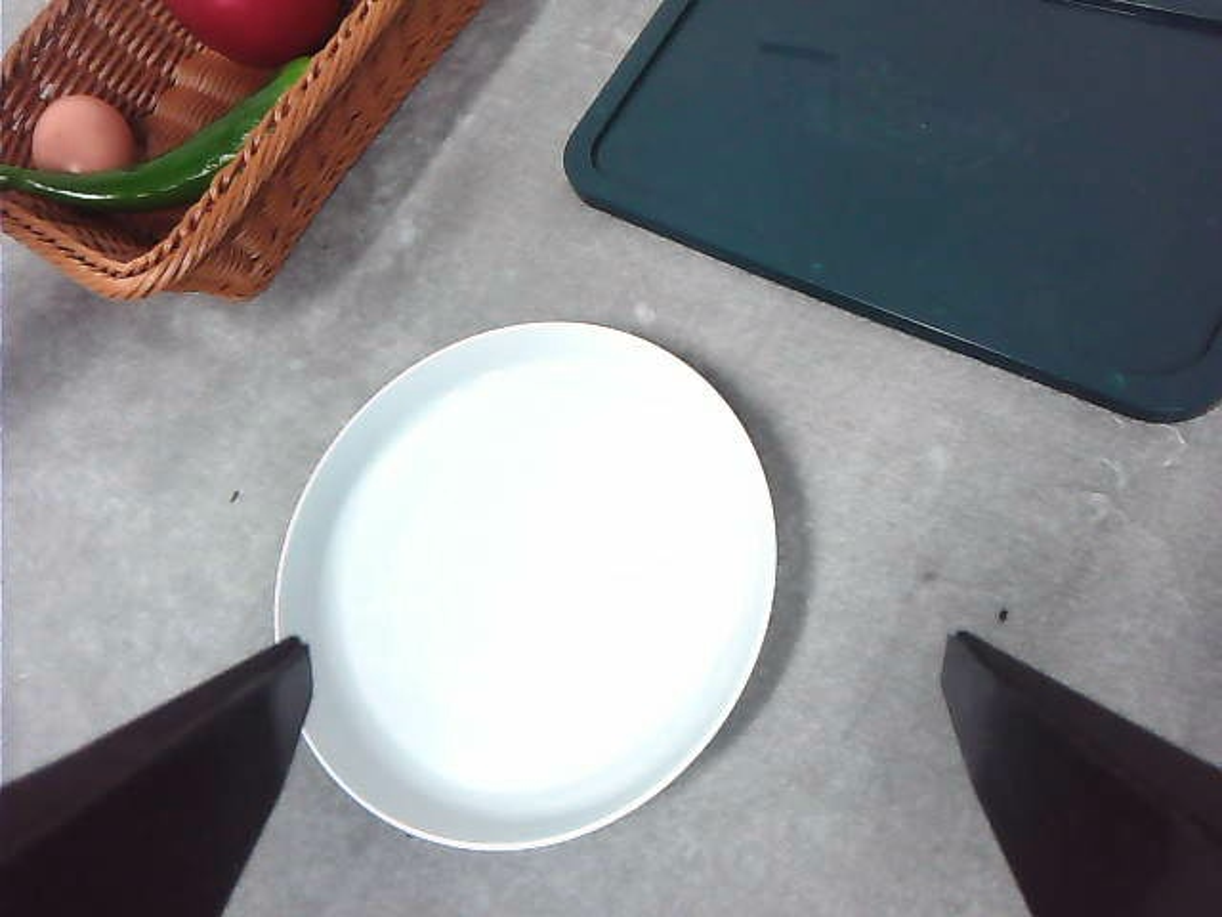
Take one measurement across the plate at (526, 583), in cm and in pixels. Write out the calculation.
True size: about 18.4 cm
Edges: (463, 341), (594, 830)
Size in pixels = sqrt((594 - 463)^2 + (830 - 341)^2) = 506 px
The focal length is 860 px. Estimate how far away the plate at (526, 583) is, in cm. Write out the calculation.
Distance = focal length * true size / size in pixels = 860 * 18.4 / 506 = 31.3 cm
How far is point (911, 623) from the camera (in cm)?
27.5
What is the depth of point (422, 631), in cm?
31.7
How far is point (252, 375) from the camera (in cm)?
38.9
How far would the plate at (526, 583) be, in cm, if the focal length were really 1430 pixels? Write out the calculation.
Distance = focal length * true size / size in pixels = 1430 * 18.4 / 506 = 52.0 cm
